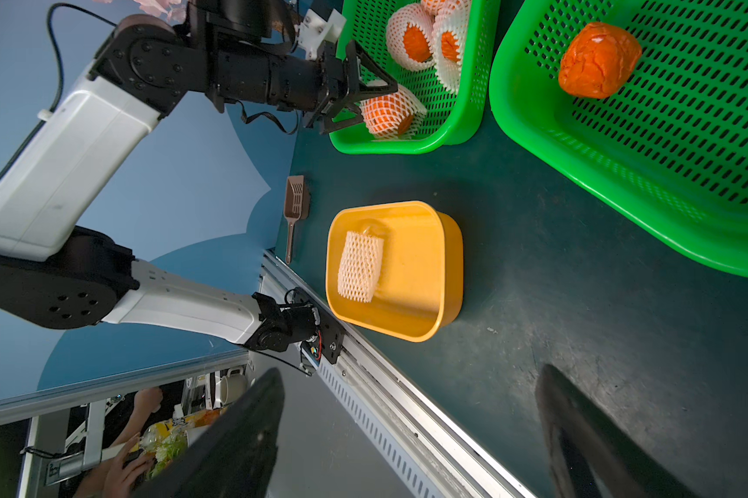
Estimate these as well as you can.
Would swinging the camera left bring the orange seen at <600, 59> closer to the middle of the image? No
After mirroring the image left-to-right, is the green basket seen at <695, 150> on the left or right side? Left
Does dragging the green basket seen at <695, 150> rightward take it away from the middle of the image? Yes
